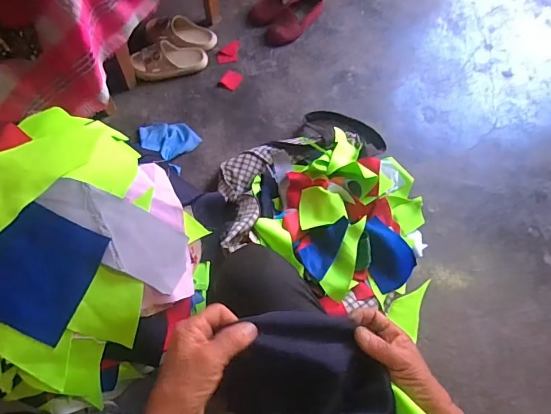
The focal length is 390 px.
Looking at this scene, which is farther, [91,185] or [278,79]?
[278,79]

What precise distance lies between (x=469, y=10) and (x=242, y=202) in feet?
3.35

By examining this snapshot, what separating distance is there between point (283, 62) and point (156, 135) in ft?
1.43

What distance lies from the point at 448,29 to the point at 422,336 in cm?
94.9

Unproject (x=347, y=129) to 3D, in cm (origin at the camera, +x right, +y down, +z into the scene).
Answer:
(18.4, -20.2, 105.0)

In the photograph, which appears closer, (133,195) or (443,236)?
(133,195)

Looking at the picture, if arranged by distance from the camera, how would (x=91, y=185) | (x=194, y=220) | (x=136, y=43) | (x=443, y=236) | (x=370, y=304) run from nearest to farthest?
(x=91, y=185), (x=194, y=220), (x=370, y=304), (x=443, y=236), (x=136, y=43)

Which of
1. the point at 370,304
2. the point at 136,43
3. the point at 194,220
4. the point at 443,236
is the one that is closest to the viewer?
the point at 194,220

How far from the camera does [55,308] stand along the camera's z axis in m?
0.39

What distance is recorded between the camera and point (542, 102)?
1.19m

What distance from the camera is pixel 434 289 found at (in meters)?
0.94

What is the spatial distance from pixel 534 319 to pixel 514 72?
714 millimetres

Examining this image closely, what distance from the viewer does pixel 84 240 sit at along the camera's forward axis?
1.315ft

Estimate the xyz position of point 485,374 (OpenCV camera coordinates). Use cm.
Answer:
(42.8, 34.3, 85.4)

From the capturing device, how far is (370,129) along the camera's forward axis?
106.7 centimetres

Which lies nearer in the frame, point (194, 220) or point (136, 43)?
point (194, 220)

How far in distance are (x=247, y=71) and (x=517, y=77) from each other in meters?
0.78

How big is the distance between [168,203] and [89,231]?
93mm

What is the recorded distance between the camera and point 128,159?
0.46 metres

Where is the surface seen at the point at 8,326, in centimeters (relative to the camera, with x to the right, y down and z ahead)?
(-27.1, 12.1, 37.7)

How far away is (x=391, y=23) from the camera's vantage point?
1.28 metres

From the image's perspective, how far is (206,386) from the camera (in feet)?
1.05

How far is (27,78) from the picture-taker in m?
0.73
